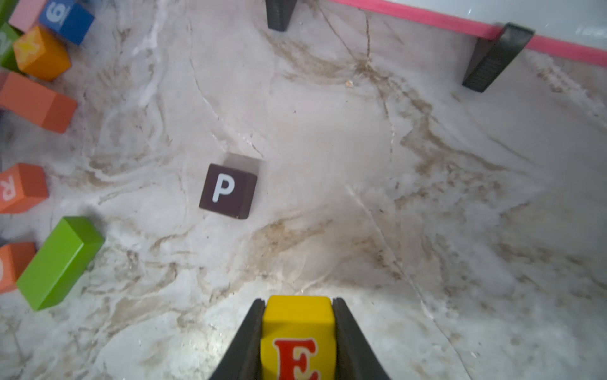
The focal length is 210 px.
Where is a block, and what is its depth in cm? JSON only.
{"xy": [298, 346], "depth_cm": 7.5}
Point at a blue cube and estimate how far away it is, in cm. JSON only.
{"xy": [64, 16], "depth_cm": 18.1}
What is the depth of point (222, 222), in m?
0.153
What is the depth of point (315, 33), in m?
0.157
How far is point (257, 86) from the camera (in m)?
0.160
